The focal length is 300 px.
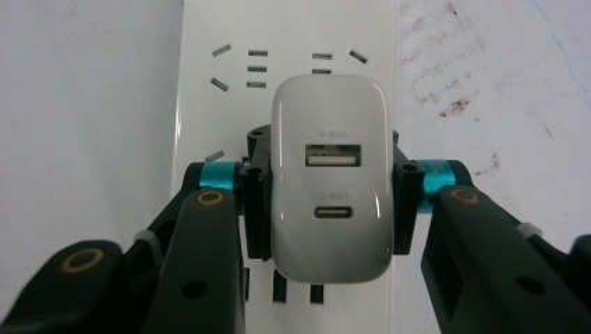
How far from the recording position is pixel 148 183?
14.4 cm

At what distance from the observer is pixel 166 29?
0.489 ft

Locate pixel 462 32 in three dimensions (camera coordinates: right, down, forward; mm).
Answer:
(83, -67, 150)

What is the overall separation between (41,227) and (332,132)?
14.9 centimetres

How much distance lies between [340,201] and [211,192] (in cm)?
3.4

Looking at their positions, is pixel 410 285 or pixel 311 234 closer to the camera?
pixel 311 234

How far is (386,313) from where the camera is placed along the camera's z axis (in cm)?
11.3

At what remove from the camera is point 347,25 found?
12.0 cm

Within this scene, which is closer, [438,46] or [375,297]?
[375,297]

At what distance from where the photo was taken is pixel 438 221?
0.241 ft

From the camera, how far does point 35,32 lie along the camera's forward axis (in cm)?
14.8

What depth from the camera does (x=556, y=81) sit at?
0.149 m

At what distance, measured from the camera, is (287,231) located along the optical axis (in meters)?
0.081

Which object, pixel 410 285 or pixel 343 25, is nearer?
pixel 343 25

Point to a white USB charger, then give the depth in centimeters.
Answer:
[331,176], 8.1 centimeters

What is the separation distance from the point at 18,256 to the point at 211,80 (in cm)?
12.6

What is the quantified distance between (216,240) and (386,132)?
0.052m

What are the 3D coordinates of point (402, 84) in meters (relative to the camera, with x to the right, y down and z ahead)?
(0.053, -0.040, 0.149)
